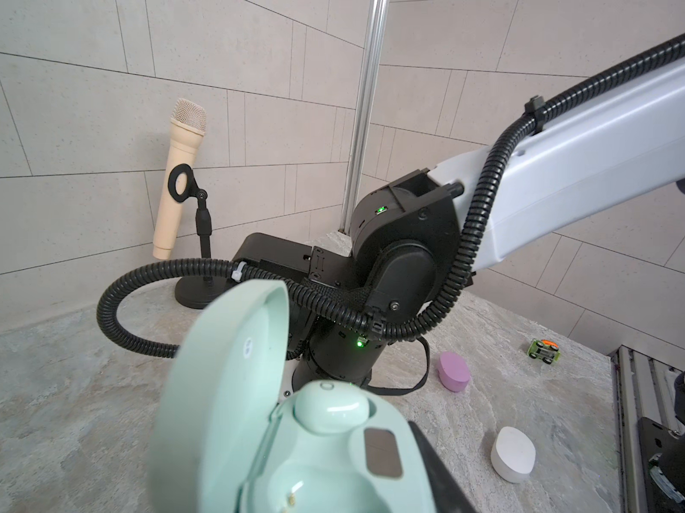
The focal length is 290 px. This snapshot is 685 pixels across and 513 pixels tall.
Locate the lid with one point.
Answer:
[226, 377]

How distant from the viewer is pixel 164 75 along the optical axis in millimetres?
471

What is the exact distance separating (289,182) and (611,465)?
74.9cm

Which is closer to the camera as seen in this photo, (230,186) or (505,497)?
(505,497)

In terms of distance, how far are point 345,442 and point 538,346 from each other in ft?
1.891

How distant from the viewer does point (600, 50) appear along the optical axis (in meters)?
0.531

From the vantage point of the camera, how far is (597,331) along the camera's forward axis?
0.616 metres

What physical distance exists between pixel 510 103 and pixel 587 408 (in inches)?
21.92

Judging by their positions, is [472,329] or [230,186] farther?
[230,186]

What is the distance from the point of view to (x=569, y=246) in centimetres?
61.5

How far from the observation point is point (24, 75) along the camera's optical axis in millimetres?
362

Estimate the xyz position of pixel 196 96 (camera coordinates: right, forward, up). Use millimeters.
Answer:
(-257, 515, 262)

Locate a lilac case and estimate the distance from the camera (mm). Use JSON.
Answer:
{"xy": [455, 371], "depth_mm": 428}

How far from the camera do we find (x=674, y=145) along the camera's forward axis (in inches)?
6.09

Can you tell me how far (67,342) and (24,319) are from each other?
11.0 centimetres

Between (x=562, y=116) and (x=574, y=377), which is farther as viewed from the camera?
(x=574, y=377)

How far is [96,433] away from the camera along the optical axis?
0.300 meters

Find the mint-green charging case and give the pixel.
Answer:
[297, 443]

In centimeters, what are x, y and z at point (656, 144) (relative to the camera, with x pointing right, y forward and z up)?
(16.2, 15.4, 5.4)

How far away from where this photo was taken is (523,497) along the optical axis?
0.310 metres
